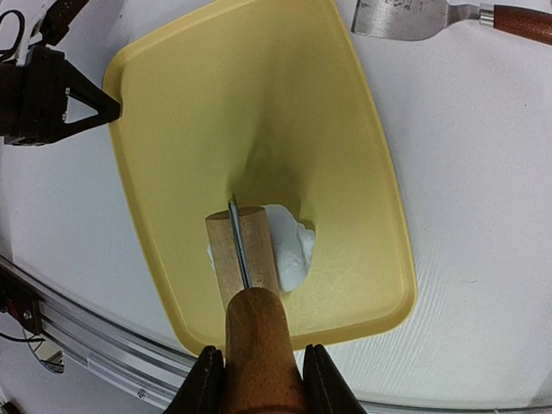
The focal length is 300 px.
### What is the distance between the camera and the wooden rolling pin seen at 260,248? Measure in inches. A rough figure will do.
7 inches

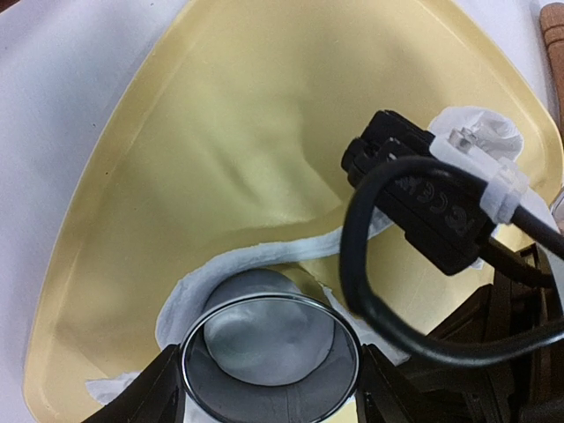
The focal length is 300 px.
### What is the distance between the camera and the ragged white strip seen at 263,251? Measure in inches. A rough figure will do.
5 inches

